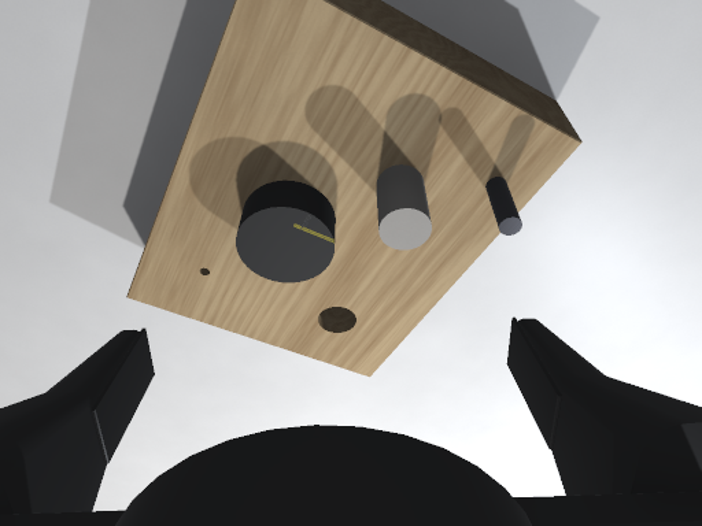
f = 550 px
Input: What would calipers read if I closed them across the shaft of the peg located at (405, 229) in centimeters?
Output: 2
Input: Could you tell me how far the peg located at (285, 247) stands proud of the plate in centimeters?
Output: 2
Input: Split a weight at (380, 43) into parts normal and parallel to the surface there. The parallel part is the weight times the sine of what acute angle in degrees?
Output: 0
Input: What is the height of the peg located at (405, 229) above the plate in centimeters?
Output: 3
